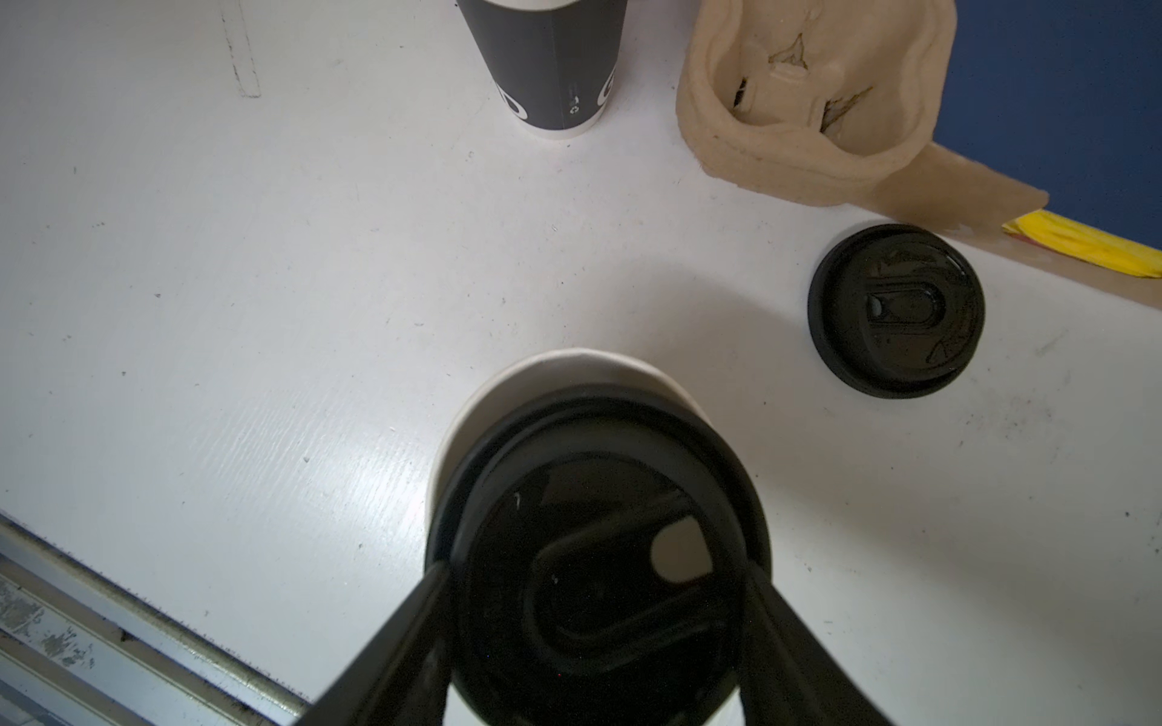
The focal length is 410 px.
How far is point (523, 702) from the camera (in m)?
0.090
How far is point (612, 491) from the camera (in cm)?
9.5
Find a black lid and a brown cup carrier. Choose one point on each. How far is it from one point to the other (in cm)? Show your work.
Black lid: at (598, 534), depth ≈ 9.2 cm
Brown cup carrier: at (805, 106), depth ≈ 20.9 cm
Offset in the image plane ≈ 19.0 cm
Depth offset = 20.9 − 9.2 = 11.7 cm
Distance = √(offset in the image plane² + depth offset²) = √(19.0² + 11.7²) = 22.3 cm
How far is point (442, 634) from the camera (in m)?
0.084
